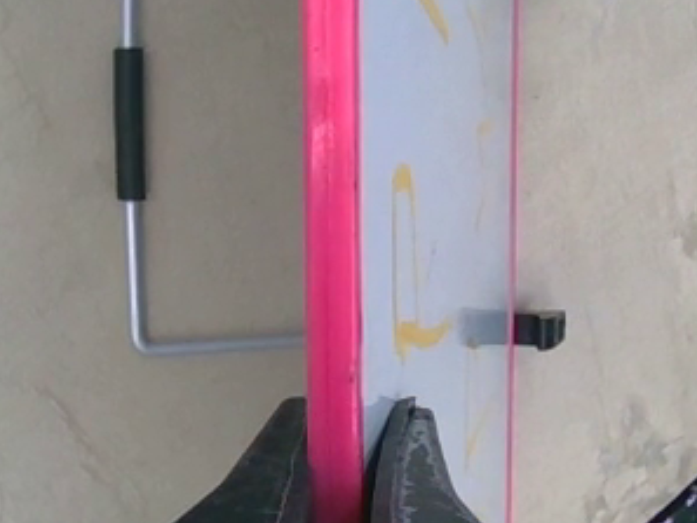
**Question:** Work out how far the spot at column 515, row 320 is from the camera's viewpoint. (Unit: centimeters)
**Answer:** 41.9

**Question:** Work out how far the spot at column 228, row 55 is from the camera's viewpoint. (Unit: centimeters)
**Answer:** 36.7

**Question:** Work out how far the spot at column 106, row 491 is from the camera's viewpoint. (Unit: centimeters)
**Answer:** 36.9

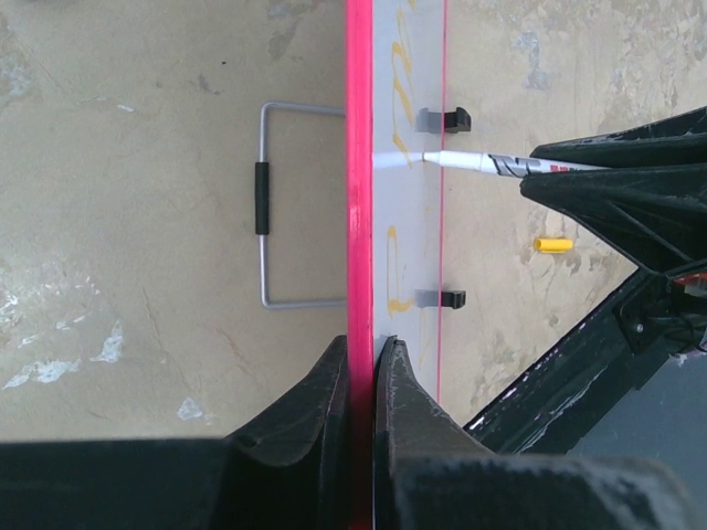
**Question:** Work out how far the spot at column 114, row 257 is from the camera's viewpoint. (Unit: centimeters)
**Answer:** 32.9

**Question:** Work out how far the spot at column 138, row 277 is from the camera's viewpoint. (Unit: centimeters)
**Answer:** 33.5

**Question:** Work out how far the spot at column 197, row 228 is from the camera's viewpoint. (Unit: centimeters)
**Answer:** 34.5

